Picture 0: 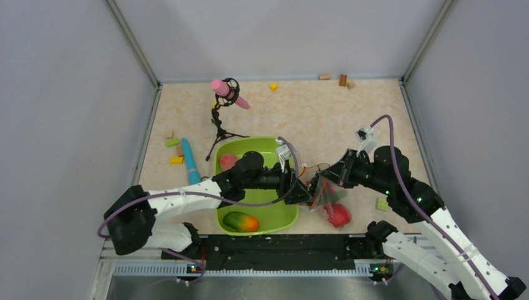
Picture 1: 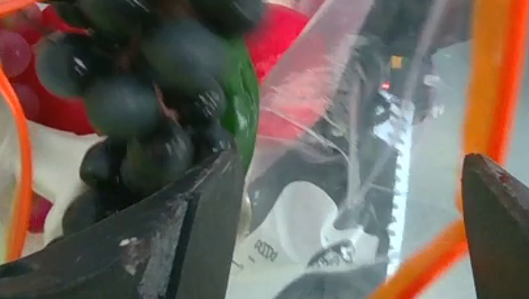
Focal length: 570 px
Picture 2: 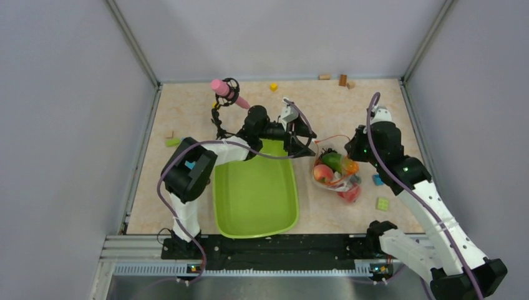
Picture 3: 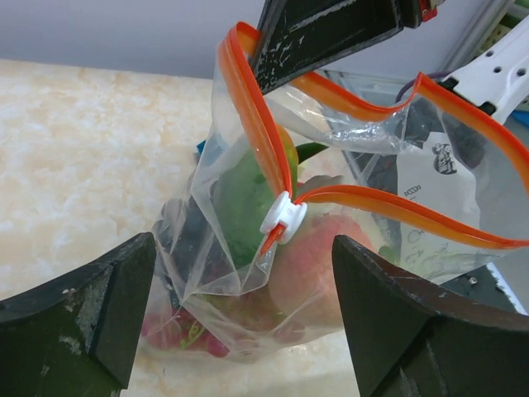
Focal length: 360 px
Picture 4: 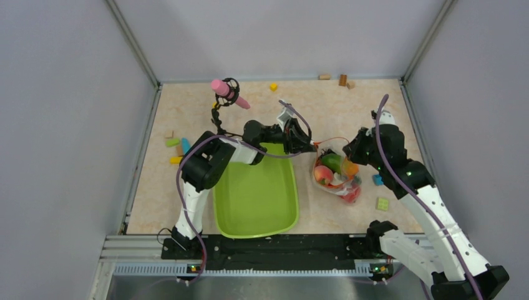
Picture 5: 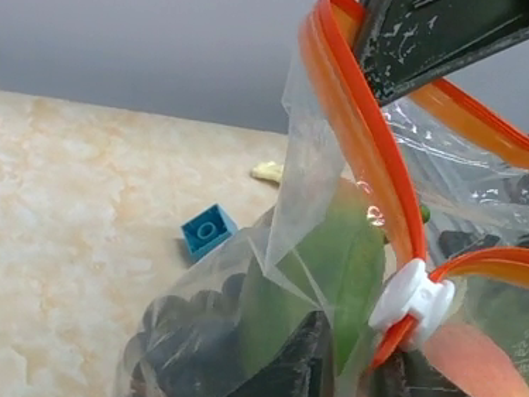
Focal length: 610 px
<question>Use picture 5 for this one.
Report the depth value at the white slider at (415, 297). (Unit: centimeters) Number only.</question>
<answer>11.4</answer>
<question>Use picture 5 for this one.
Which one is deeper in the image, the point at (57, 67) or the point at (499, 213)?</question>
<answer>point at (57, 67)</answer>
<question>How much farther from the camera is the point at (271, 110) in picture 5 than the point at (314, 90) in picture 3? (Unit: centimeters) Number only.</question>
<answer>47.3</answer>
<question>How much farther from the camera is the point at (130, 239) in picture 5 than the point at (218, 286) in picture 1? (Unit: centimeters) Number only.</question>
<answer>30.8</answer>
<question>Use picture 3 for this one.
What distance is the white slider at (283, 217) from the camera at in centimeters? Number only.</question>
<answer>11.4</answer>
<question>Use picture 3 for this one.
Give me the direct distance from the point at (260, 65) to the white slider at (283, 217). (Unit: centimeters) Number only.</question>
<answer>10.4</answer>
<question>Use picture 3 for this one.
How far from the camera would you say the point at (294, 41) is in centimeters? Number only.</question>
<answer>18.3</answer>
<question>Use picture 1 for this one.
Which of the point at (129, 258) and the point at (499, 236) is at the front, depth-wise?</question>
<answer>point at (129, 258)</answer>
